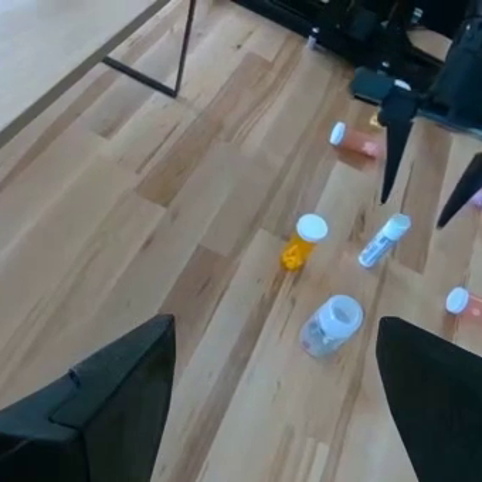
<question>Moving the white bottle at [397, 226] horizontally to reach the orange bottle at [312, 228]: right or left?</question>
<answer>Left</answer>
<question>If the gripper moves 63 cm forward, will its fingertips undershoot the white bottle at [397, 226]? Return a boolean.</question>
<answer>False</answer>
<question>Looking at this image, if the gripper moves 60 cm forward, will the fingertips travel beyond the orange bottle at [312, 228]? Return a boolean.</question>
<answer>True</answer>
